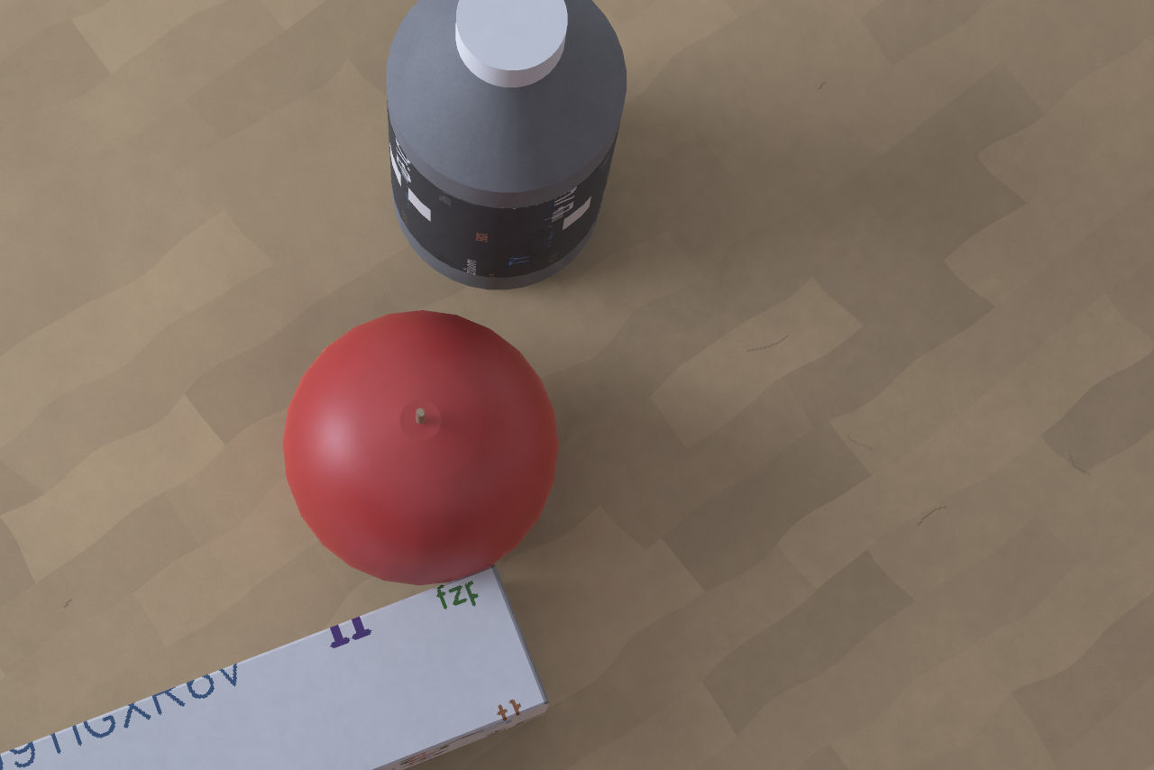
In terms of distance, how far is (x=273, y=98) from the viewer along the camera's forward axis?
2.556ft

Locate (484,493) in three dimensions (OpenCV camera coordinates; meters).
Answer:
(-0.027, 0.031, 0.683)

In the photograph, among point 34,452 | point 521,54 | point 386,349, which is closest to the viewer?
point 521,54

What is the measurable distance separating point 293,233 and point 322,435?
0.107 metres

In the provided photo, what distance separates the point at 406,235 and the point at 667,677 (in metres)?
0.166

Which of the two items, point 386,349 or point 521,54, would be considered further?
point 386,349

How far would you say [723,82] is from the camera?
31.09 inches

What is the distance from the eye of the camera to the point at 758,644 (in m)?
0.747

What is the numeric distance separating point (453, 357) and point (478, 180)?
55 mm

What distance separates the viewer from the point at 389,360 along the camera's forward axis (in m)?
0.687

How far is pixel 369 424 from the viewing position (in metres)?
0.679

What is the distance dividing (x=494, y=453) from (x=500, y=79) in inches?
4.43

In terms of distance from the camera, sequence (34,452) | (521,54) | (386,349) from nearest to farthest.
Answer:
1. (521,54)
2. (386,349)
3. (34,452)

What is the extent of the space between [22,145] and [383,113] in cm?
11.8

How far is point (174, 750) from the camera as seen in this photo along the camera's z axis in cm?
69.2

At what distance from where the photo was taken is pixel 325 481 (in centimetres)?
68.5

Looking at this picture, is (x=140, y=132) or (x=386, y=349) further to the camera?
(x=140, y=132)

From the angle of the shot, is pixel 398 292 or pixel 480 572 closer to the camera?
pixel 480 572

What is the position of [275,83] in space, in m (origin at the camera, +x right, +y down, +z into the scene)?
(-0.100, -0.100, 0.780)

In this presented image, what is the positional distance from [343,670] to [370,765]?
29 millimetres

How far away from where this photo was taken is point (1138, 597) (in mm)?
758

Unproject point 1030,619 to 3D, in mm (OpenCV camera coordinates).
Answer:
(145, 75, 754)

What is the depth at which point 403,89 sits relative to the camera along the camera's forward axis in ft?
2.189
